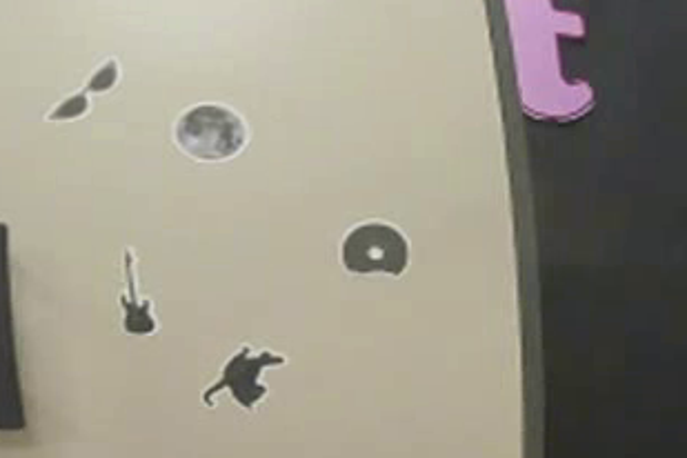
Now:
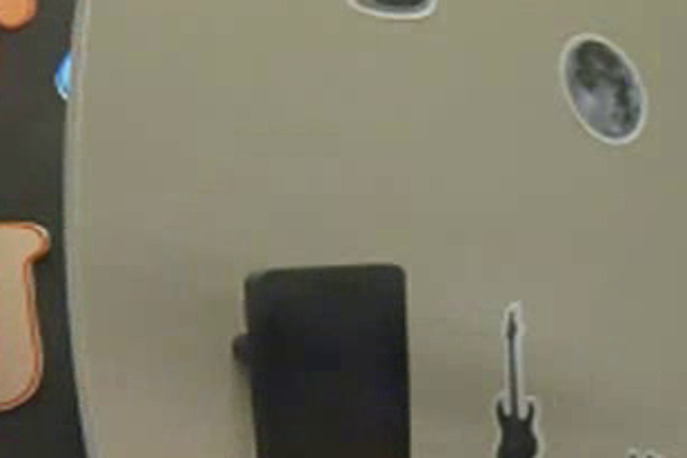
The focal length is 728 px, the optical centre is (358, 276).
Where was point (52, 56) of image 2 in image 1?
out of view
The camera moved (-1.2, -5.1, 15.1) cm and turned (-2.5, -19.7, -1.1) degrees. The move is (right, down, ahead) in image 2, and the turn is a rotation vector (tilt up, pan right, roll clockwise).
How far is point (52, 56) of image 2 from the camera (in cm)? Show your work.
In image 1: out of view, so can't triangulate
Depth ≈ 76.7 cm
